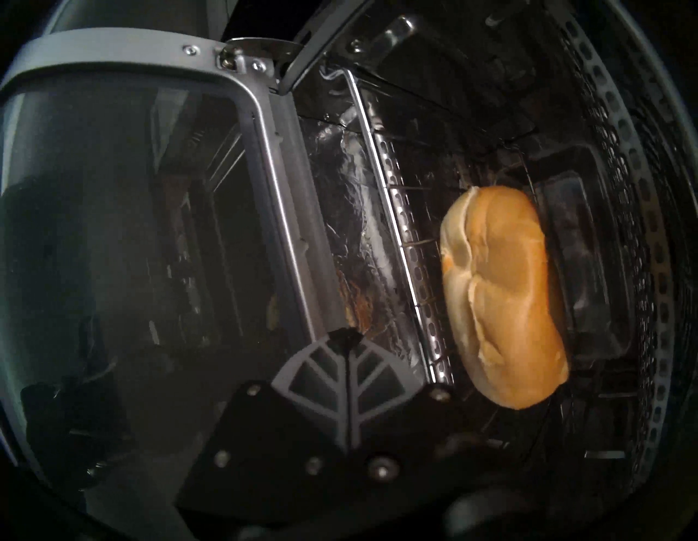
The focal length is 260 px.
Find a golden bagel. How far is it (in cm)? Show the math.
Position in the image: (501, 298)
Edges: (446, 307), (549, 288)
Apparent size = √((549 − 446)² + (307 − 288)²) = 105 px
Actual size ≈ 3.9 cm
Depth = focal length × actual size ÷ apparent size = 260 × 3.9 ÷ 105 = 9.7 cm
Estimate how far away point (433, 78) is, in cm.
16.1
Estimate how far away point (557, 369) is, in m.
0.09
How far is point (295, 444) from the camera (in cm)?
5.6
